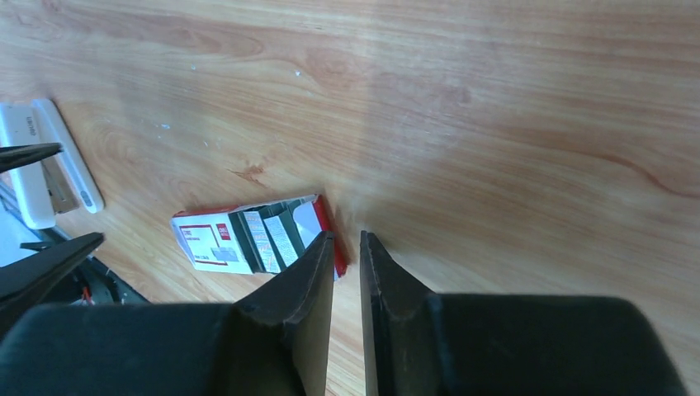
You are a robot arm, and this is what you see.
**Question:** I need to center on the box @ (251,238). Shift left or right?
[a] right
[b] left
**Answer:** b

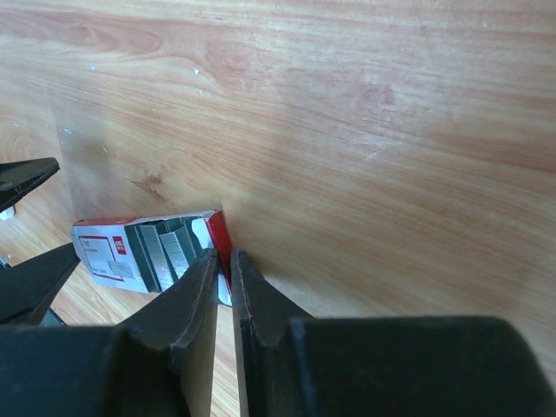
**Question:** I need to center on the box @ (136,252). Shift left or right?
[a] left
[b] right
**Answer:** a

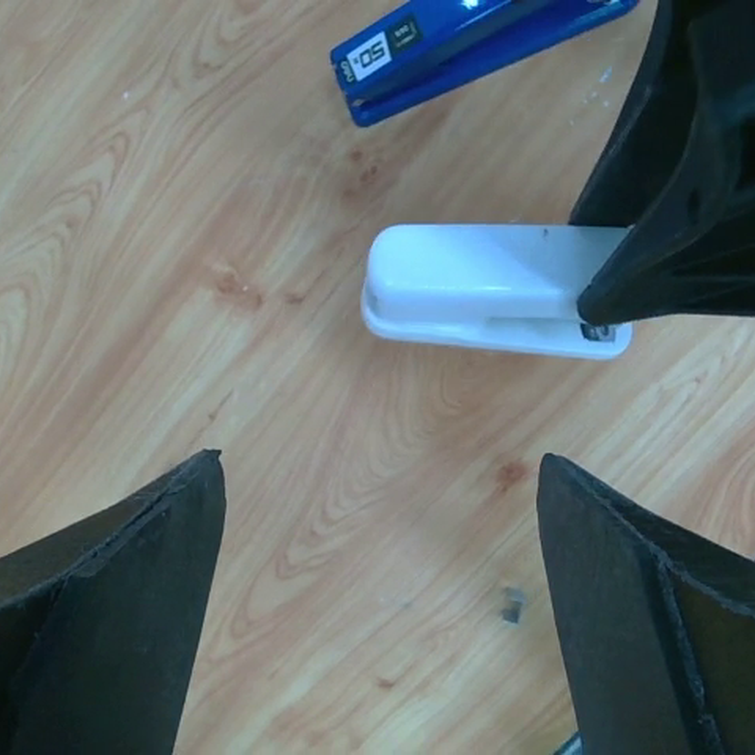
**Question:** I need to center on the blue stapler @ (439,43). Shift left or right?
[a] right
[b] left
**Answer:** a

